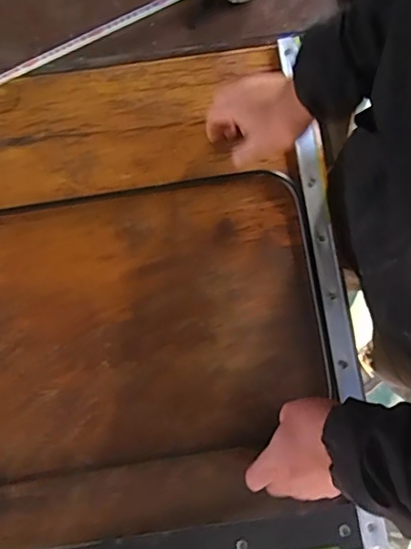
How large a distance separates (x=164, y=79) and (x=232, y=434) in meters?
0.470

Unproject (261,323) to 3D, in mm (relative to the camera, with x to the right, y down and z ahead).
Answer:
(71, 60, 668)

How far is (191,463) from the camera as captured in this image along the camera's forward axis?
25.65 inches

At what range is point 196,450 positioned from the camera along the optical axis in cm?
65.3

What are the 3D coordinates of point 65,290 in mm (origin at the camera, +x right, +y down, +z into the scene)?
(-178, 18, 681)

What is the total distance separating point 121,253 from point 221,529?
0.346 m

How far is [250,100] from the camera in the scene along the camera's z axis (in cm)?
57.9

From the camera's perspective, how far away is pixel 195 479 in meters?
0.650

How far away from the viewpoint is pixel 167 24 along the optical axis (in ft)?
2.310

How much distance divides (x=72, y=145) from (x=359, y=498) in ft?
1.743

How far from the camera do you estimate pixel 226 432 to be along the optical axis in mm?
652

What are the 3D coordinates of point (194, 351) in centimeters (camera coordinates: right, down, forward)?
(-1.2, 9.4, 66.7)

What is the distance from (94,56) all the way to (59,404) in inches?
18.19

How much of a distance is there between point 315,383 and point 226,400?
11.1cm

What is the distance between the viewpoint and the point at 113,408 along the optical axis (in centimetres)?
66.4

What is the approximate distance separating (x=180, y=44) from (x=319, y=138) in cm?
23.8

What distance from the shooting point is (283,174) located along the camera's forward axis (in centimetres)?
68.0

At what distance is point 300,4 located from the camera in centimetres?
69.4

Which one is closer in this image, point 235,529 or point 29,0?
point 235,529
